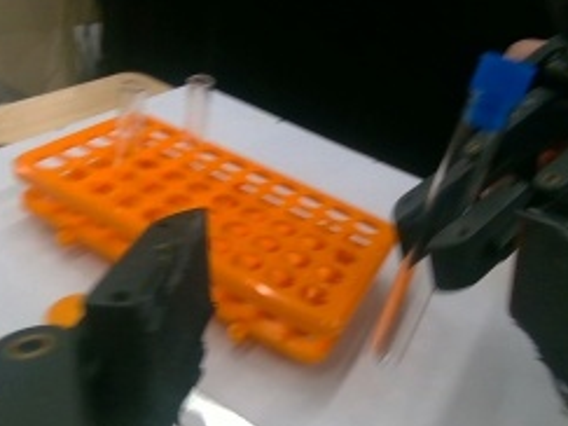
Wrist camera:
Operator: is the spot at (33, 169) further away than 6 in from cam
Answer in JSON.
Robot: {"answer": true}
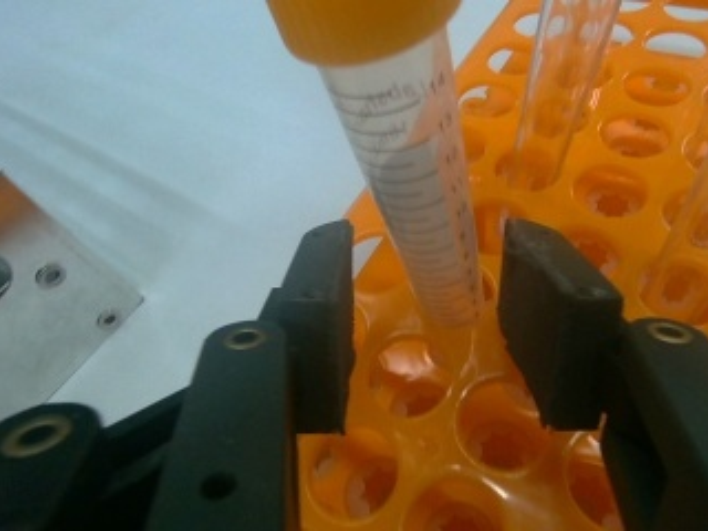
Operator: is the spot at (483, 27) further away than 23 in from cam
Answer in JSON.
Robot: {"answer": false}
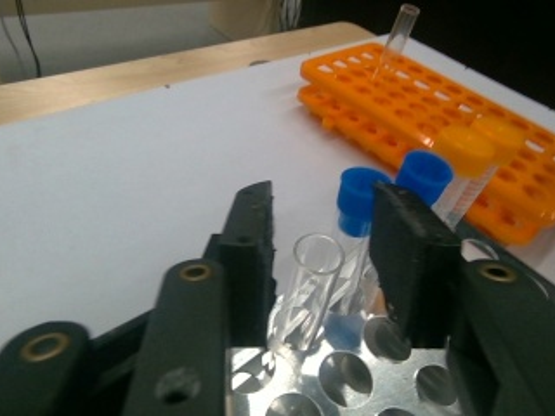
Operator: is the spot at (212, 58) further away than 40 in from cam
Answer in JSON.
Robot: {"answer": false}
